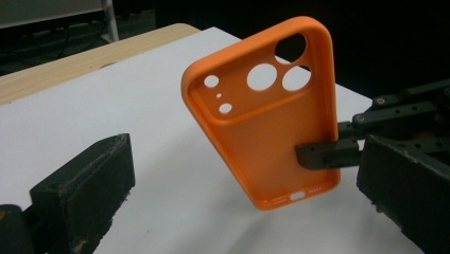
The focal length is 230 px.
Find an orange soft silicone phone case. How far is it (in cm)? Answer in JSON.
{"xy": [257, 120], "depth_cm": 14.1}
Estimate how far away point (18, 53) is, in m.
1.44
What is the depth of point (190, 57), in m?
0.41
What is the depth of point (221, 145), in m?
0.15
